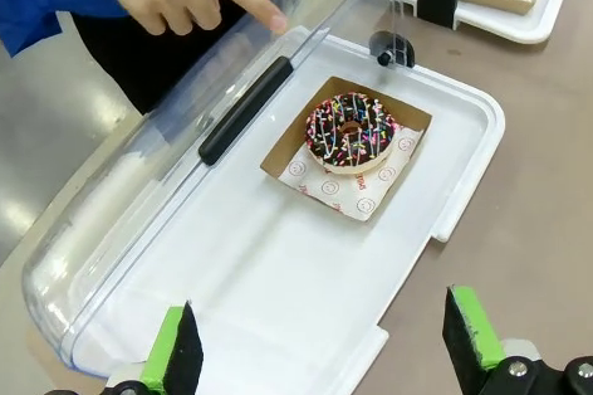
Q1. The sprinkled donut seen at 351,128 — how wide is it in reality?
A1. 0.090 m

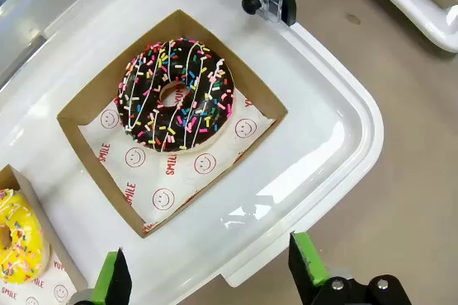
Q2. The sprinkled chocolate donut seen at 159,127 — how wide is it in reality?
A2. 0.089 m

